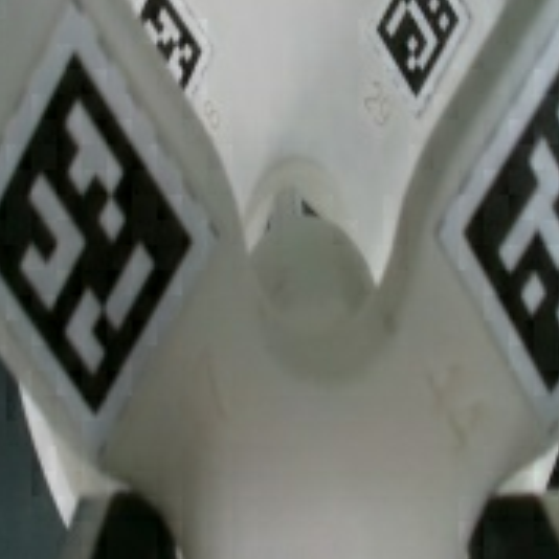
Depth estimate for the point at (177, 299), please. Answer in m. 0.07
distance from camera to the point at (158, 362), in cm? 7
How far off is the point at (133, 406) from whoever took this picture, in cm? 7
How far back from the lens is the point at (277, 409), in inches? 3
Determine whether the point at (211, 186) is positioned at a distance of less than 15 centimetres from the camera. yes
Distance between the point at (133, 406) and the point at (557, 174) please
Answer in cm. 6
